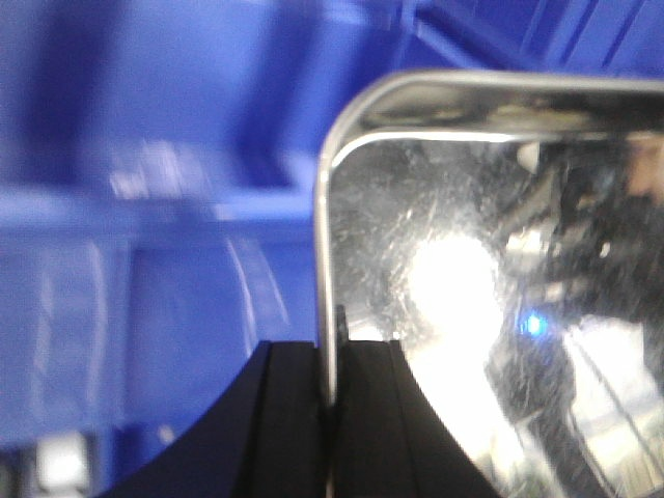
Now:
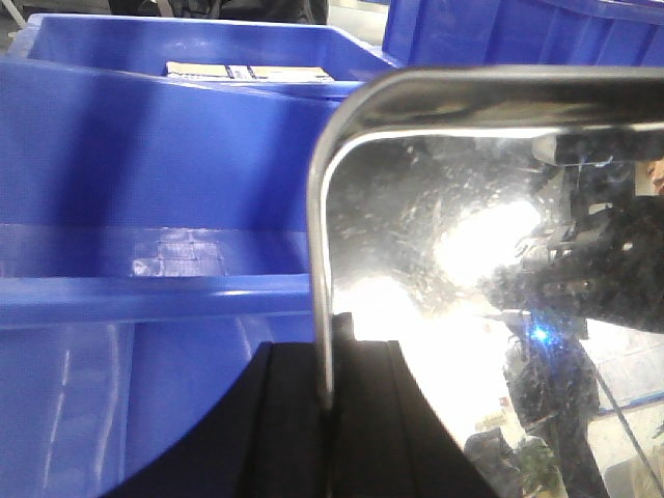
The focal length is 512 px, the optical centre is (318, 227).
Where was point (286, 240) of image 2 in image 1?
[278, 165]
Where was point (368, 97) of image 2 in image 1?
moved
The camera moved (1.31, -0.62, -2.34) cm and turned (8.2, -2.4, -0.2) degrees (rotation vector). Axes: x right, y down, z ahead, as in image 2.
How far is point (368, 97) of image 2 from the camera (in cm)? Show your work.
Match in image 1: it moved, so can't triangulate
Estimated depth ≈ 13.9 cm
